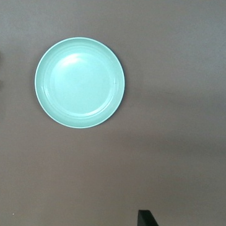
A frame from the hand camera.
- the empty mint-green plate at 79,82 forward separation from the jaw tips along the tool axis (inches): 15.6
